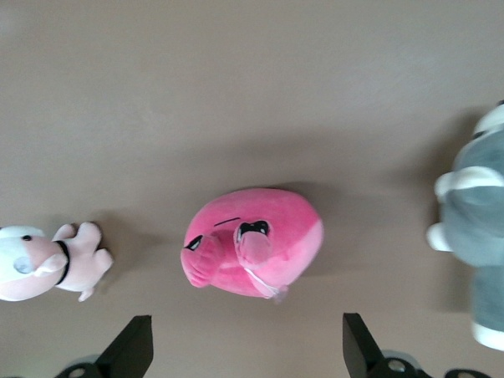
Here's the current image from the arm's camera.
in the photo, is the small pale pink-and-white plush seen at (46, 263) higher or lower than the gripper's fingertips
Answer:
Higher.
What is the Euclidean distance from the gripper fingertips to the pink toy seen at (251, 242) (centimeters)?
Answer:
15.8 centimeters.
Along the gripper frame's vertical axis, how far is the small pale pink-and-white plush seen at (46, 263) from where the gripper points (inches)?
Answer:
Down: 2.3 inches.
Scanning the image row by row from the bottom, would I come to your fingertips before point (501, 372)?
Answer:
No.
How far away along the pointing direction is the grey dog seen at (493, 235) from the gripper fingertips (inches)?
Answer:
7.0 inches.
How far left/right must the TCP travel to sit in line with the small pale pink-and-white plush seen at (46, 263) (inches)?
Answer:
Left: 11.8 inches.
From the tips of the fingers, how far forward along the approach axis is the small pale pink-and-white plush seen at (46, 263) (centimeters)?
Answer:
28.5 centimeters.
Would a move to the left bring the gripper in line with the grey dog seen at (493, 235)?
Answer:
No.
